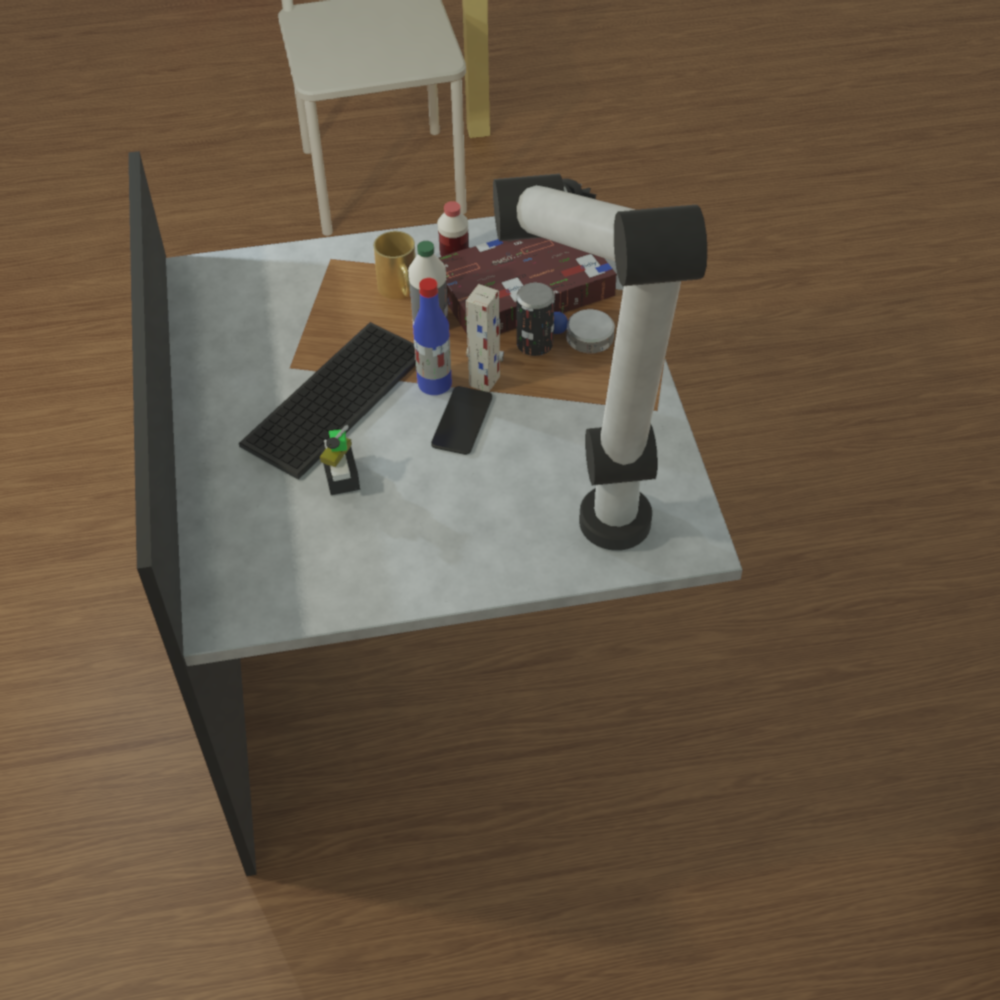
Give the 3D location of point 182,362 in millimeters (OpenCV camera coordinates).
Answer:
(-567, -245, 2481)

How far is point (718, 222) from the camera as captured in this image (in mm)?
3863

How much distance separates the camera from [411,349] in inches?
97.28

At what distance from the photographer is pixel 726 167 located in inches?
158.21

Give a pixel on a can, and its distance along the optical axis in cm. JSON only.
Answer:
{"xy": [590, 331], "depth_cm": 246.9}

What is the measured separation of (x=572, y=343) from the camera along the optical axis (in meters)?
2.48

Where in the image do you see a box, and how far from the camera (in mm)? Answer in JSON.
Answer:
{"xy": [483, 337], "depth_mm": 2326}

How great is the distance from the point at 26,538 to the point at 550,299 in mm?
1472

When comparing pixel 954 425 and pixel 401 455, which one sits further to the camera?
pixel 954 425

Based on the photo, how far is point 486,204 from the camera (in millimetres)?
3924

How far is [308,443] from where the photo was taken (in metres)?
2.33

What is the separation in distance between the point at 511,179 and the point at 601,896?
136.9cm

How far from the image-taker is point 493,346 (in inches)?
93.10

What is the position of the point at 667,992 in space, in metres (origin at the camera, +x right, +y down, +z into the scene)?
(0.301, 0.886, 2.501)

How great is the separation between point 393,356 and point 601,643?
86.6 centimetres

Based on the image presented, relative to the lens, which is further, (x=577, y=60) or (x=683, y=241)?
(x=577, y=60)

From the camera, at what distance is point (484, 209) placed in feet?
12.83

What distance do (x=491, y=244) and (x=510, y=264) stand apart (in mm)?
67

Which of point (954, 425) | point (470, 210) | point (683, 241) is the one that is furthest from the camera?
point (470, 210)
